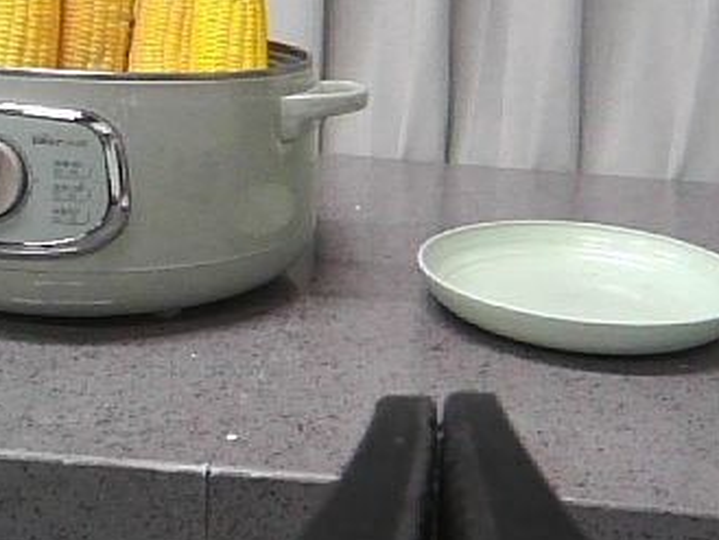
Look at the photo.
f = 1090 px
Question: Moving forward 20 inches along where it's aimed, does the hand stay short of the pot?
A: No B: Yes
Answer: A

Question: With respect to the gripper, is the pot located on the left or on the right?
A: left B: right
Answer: A

